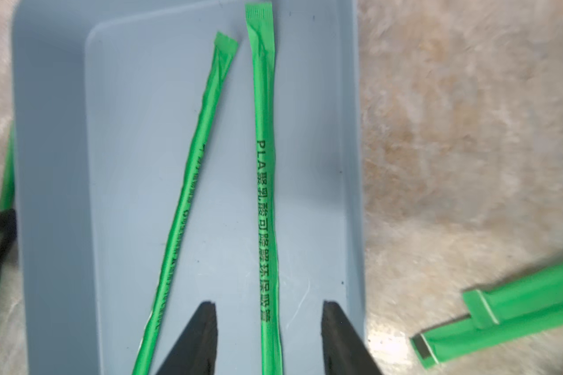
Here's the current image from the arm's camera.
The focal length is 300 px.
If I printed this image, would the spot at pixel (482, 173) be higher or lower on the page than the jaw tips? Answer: higher
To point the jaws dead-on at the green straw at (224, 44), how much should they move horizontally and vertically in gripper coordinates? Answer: left: 1.2 inches and up: 2.5 inches
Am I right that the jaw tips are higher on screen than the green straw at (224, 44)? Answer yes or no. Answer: no
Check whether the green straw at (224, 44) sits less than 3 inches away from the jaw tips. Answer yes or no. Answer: no
